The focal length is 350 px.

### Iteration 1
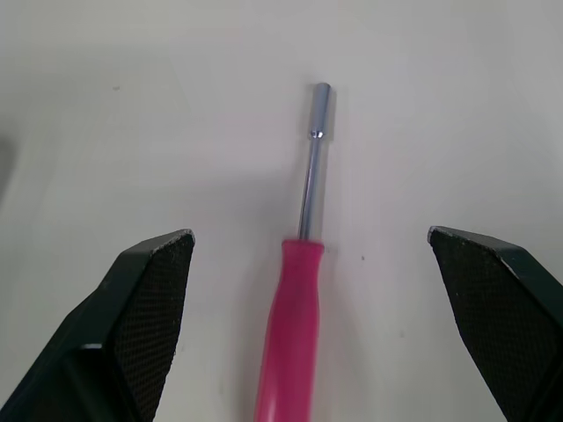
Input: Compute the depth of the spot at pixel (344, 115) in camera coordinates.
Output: approximately 17.4 centimetres
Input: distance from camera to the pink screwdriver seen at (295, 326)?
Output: approximately 12.8 centimetres

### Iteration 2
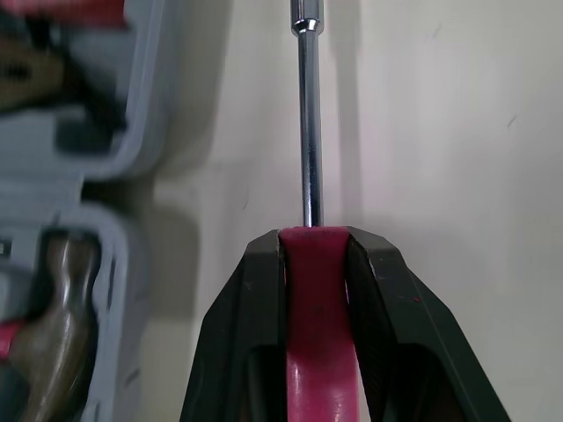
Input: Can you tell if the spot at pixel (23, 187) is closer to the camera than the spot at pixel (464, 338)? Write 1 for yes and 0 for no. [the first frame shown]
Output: 0
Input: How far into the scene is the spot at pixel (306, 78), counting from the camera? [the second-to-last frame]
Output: approximately 18.2 centimetres
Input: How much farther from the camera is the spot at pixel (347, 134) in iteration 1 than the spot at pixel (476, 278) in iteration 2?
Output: 6.7 centimetres
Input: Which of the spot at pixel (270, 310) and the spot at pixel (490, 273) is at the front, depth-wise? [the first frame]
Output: the spot at pixel (490, 273)
